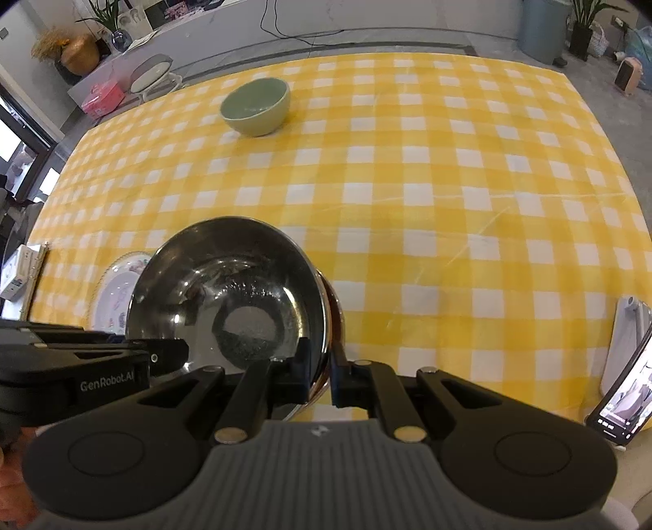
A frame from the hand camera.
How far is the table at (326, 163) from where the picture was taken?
Around 0.331 meters.

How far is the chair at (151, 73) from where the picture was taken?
Around 1.094 meters.

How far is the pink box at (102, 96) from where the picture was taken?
Around 1.345 meters.

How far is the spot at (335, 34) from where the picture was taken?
Around 1.196 meters.

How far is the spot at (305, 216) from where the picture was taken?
Around 0.309 meters.

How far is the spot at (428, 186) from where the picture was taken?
Around 0.294 meters.

